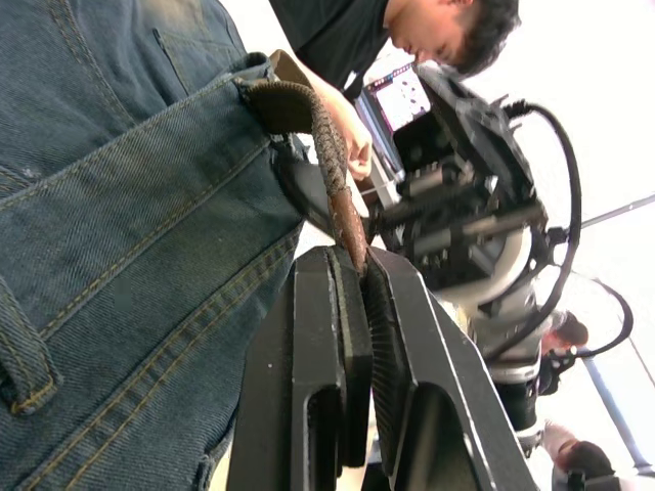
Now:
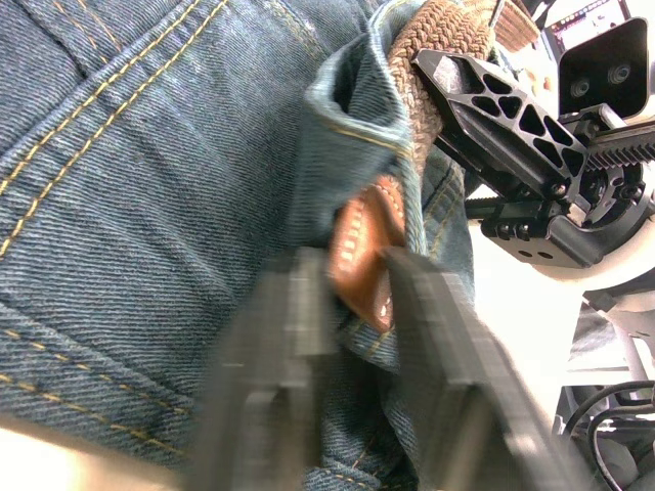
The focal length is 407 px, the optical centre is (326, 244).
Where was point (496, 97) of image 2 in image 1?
moved
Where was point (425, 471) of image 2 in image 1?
on the gripper
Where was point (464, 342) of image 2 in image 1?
on the gripper
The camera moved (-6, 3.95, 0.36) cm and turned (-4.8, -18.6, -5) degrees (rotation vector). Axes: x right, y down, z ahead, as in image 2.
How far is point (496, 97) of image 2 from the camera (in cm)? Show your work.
Match in image 1: it moved, so can't triangulate
Depth ≈ 12.8 cm
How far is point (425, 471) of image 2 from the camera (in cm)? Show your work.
Match in image 1: it moves with the camera, so can't triangulate
Depth ≈ 6.7 cm
